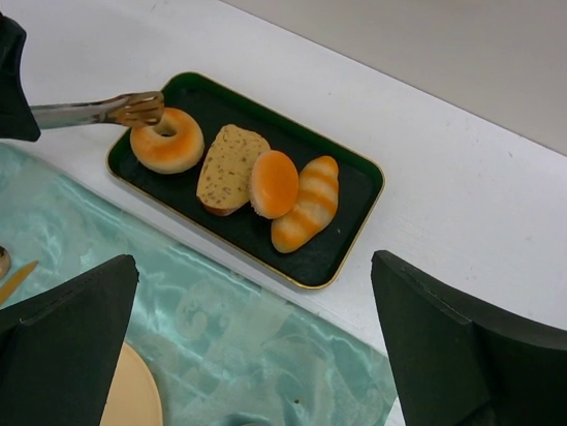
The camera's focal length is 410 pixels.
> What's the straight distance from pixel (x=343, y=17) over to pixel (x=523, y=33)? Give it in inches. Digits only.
8.4
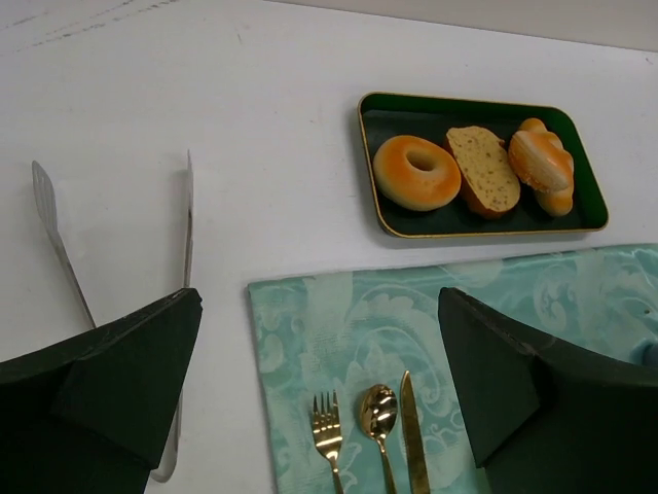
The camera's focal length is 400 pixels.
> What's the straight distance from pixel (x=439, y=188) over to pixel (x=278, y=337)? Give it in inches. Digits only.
8.7
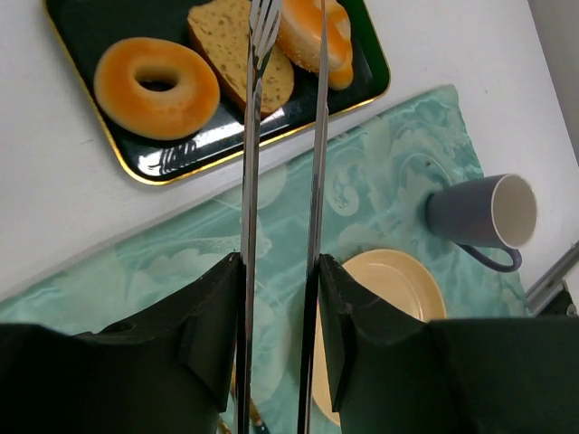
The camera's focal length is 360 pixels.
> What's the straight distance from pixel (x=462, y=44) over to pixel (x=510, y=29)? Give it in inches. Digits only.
4.9
